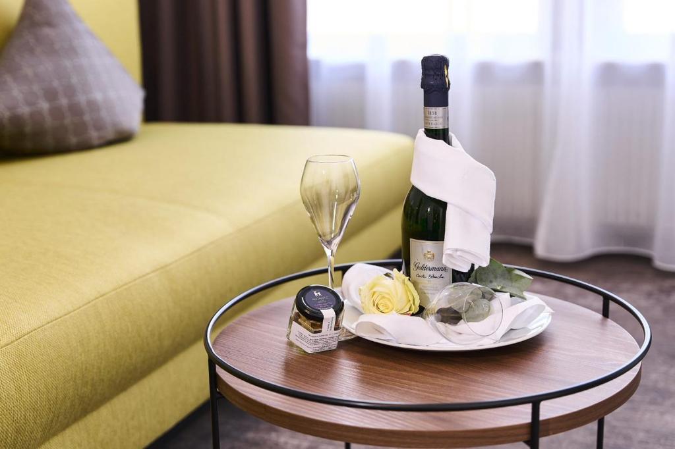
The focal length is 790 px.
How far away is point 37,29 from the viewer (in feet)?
7.01

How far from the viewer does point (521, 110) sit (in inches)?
111

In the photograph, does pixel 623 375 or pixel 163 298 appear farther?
pixel 163 298

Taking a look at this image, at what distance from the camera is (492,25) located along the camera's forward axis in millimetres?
2742

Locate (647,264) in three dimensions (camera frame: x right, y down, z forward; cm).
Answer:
(104, 14, 265)

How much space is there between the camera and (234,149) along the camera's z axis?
2.17 meters

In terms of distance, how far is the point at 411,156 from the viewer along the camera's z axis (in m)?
2.48

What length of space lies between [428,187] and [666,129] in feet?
6.07

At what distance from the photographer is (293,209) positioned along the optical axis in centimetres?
175

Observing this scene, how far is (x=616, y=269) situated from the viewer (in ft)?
8.55

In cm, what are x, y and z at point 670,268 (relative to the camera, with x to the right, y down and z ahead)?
(108, 14, 258)

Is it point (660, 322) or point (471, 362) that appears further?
point (660, 322)

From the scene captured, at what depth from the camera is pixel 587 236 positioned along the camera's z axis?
2.72m

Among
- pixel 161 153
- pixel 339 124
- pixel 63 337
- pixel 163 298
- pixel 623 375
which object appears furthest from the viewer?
pixel 339 124

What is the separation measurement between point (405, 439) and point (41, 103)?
1604mm

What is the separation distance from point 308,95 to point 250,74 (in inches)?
9.1

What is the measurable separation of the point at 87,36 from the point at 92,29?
287 mm

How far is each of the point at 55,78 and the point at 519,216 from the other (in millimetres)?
1675

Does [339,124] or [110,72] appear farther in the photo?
[339,124]

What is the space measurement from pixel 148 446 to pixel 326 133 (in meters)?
1.25

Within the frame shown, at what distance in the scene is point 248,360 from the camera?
37.1 inches

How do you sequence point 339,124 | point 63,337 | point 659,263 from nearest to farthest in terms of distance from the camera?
point 63,337 < point 659,263 < point 339,124

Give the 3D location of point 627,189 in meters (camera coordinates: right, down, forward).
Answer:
(0.99, -0.12, 2.72)
